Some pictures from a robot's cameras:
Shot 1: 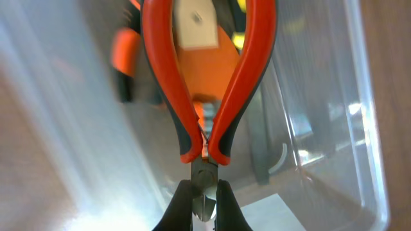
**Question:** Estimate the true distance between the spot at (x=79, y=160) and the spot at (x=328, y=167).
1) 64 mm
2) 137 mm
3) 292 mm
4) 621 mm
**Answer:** 3

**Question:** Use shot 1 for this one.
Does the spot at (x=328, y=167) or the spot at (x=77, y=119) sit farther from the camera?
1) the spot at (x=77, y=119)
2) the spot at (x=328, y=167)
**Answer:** 2

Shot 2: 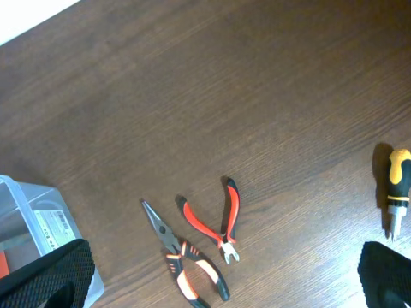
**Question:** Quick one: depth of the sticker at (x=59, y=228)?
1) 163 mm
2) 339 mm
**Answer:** 2

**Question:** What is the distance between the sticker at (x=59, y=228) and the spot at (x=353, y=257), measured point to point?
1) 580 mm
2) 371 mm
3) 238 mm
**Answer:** 2

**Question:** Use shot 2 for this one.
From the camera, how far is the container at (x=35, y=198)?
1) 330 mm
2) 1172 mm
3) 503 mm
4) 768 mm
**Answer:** 1

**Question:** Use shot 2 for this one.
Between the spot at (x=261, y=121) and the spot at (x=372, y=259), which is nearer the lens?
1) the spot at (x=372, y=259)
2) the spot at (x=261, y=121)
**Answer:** 1

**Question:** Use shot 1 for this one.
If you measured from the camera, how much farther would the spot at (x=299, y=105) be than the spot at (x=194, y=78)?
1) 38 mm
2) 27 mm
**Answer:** 1

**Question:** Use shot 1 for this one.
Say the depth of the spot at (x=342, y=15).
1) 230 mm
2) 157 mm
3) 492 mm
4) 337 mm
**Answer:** 1

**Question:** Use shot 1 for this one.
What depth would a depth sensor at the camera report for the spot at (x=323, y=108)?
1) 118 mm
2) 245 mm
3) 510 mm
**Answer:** 2

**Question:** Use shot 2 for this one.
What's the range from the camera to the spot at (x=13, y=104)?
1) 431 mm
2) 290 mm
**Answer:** 1

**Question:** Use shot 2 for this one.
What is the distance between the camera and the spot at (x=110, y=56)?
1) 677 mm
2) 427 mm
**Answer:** 2

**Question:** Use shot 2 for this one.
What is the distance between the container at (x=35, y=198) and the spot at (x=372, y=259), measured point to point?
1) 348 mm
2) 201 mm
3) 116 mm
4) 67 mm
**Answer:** 1

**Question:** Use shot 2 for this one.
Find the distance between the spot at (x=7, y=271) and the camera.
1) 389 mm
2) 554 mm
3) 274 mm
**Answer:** 1

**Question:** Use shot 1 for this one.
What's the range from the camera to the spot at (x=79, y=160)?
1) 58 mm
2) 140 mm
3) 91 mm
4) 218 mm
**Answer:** 4

